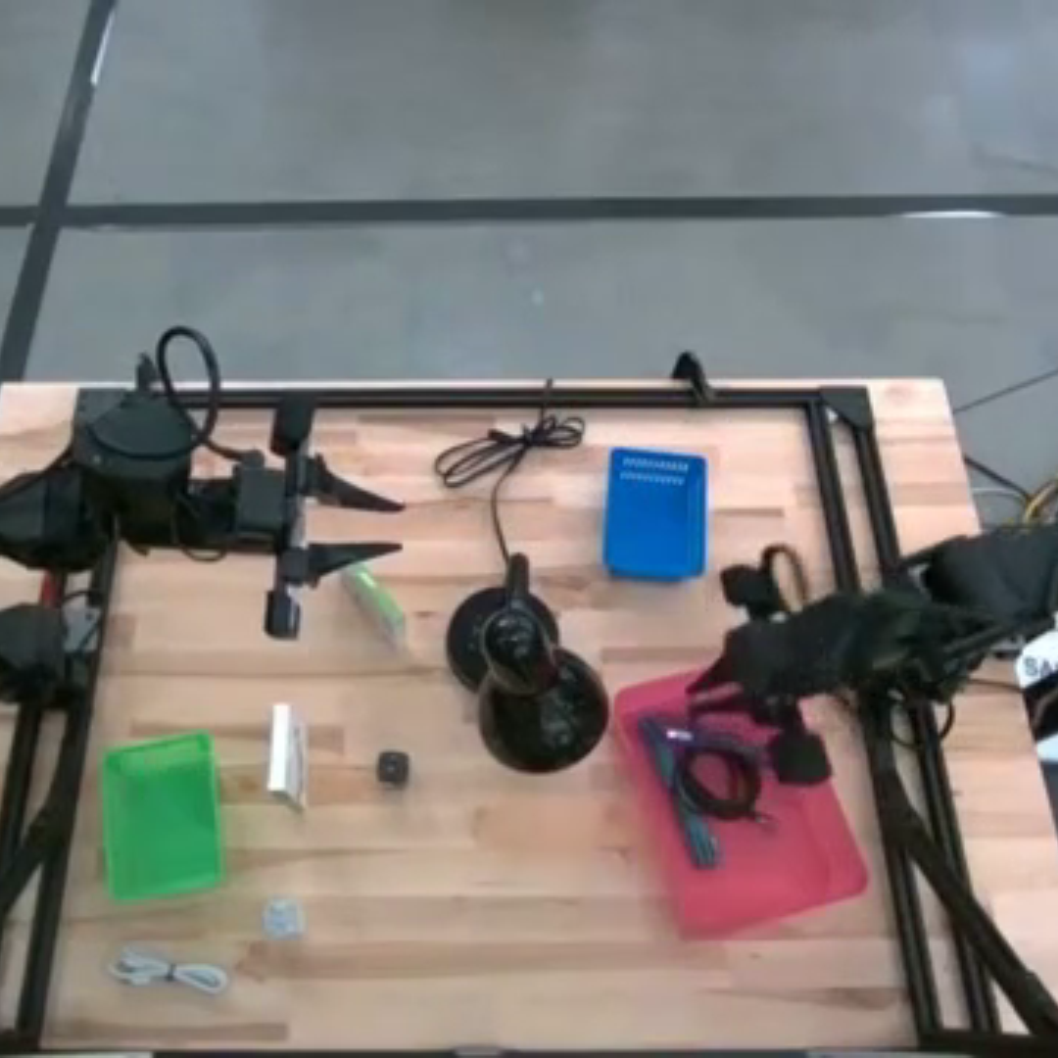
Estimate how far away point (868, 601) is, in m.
0.65
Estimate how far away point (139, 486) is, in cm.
62.6
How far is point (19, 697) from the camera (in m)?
0.94
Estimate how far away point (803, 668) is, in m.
0.72
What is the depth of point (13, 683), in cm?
90.8
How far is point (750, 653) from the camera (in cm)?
71.5
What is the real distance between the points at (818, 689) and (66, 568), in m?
0.59
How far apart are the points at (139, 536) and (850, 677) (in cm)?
55.7
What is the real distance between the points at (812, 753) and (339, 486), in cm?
42.5
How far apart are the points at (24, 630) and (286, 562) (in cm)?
35.7
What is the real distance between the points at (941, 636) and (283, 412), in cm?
50.6
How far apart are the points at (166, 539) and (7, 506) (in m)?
0.12
